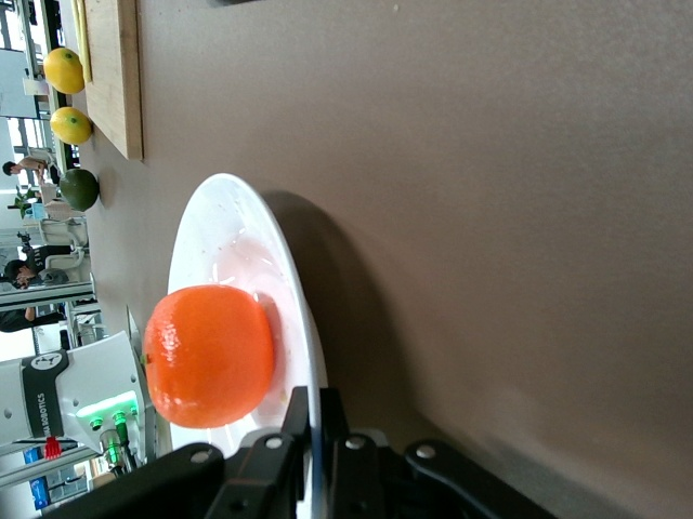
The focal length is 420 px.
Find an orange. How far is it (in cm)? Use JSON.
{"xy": [208, 355], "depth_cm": 18.8}
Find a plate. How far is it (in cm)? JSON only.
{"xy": [233, 233], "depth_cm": 23.1}
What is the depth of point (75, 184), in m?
0.794
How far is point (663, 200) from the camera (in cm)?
8.3
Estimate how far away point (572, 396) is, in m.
0.103
